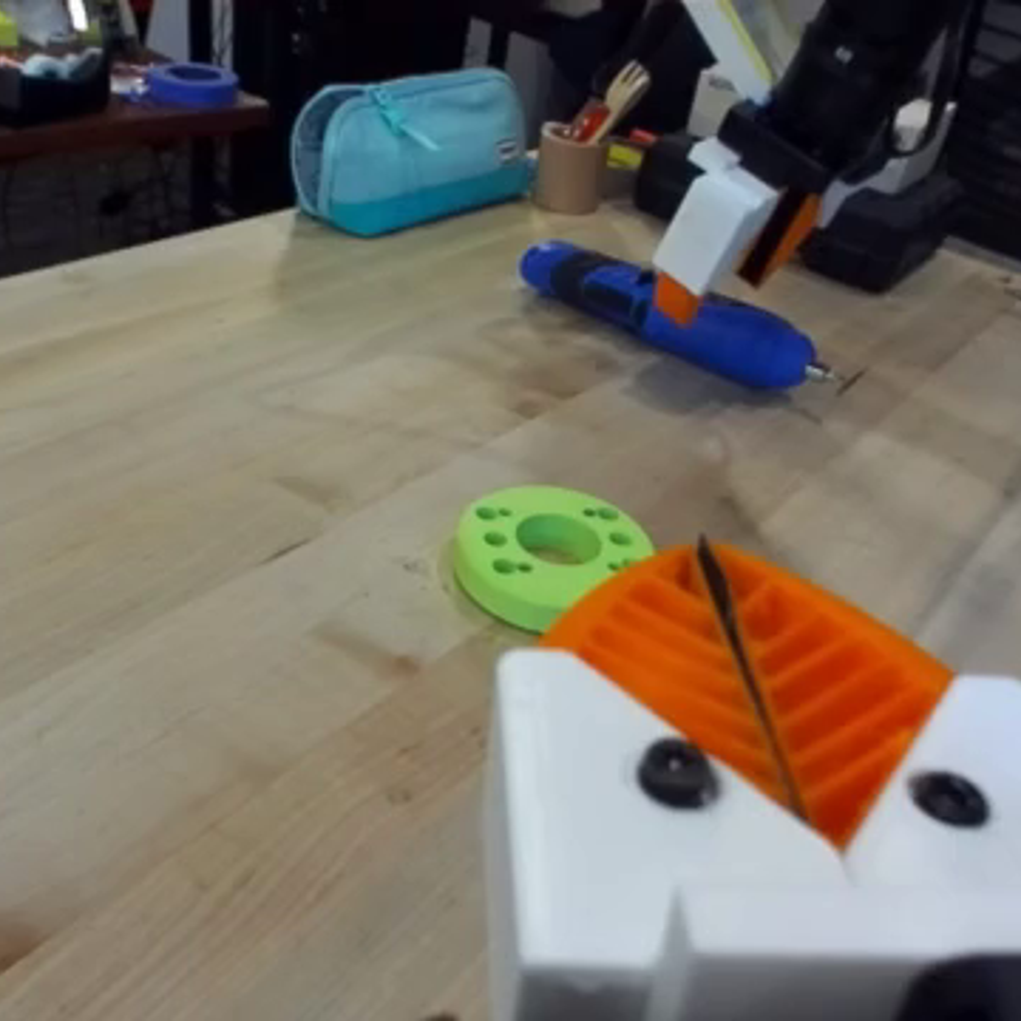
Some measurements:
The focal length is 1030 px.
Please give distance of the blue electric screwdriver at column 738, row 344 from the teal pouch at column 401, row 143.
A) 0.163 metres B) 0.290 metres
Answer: B
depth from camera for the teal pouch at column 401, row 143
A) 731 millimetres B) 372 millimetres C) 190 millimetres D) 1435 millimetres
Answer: A
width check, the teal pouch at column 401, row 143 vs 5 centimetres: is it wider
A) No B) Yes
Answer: B
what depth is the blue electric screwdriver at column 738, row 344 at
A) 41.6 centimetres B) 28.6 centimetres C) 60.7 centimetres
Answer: C
